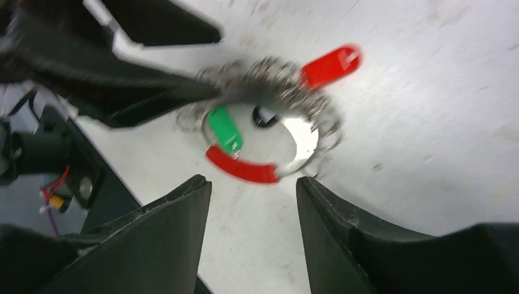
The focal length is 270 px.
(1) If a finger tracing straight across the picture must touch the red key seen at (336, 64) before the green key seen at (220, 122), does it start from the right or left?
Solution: right
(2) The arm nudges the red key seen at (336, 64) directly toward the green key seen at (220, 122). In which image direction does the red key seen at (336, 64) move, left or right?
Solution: left
